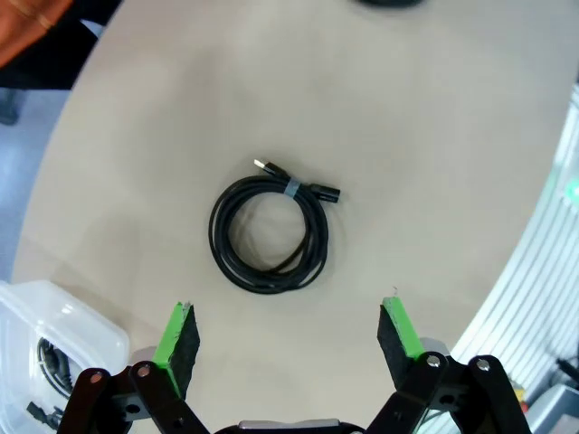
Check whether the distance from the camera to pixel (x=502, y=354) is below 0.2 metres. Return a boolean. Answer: False
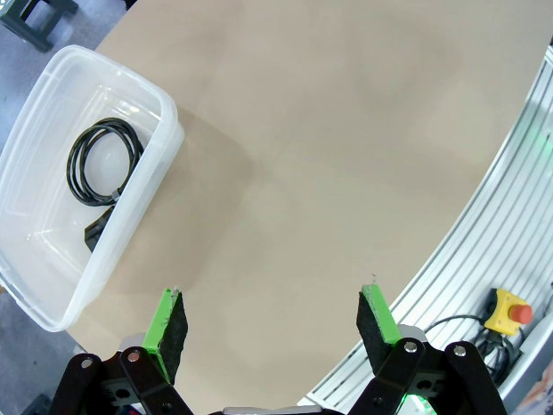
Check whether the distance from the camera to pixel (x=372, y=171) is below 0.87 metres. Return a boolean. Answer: True
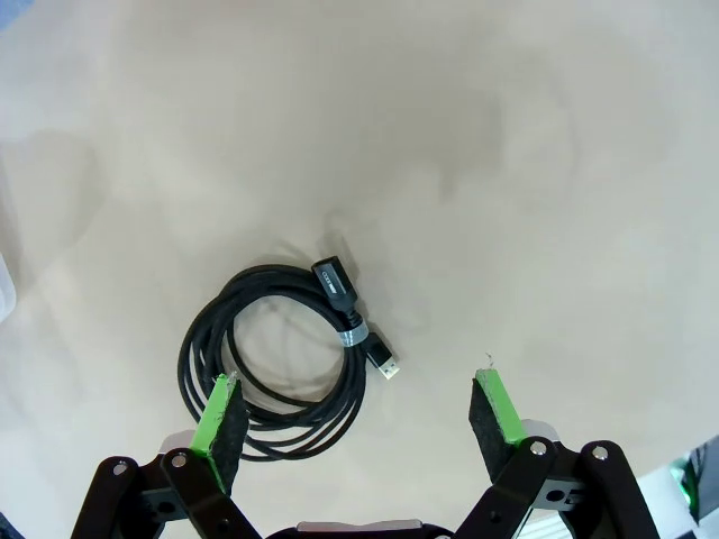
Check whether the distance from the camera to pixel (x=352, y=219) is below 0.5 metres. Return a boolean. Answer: True
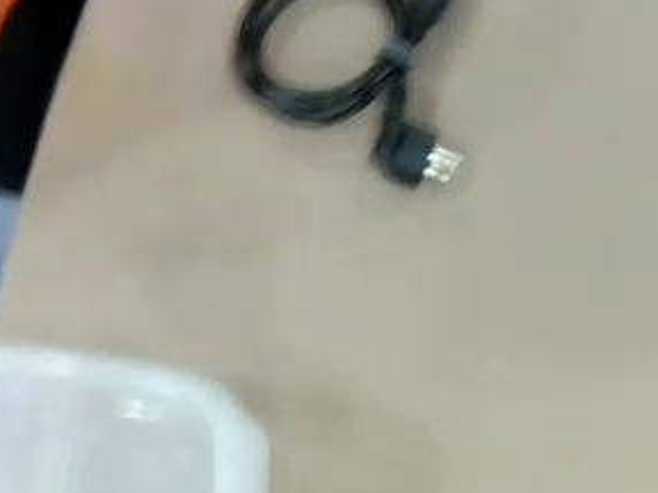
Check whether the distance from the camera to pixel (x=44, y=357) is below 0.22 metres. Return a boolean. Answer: False
